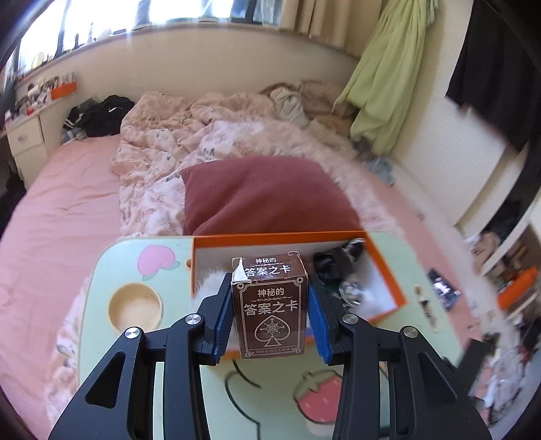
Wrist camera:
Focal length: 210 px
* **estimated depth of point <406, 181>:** 0.750m.
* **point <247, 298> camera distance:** 0.100m.
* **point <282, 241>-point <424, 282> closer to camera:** Point <282, 241>.
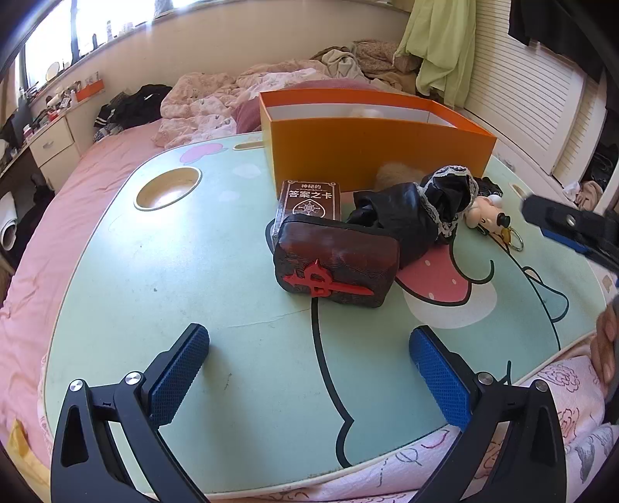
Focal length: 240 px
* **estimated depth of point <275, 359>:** 0.108m.
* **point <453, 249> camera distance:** 0.152m.
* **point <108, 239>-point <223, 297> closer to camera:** Point <223, 297>.
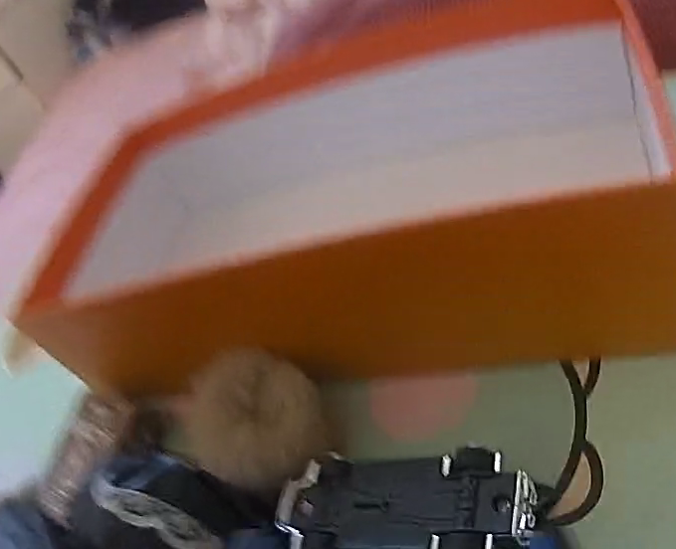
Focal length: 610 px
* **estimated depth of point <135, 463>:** 0.176m.
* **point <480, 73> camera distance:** 0.249m.
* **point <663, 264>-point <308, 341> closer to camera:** Point <663, 264>.
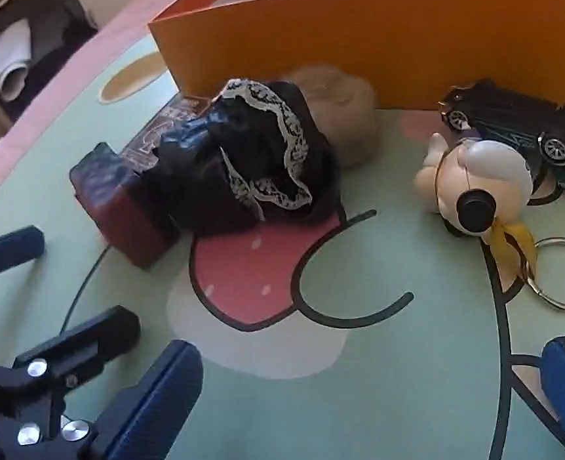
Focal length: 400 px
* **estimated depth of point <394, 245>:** 0.145m.
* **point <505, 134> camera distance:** 0.135m.
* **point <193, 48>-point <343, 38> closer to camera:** Point <343, 38>.
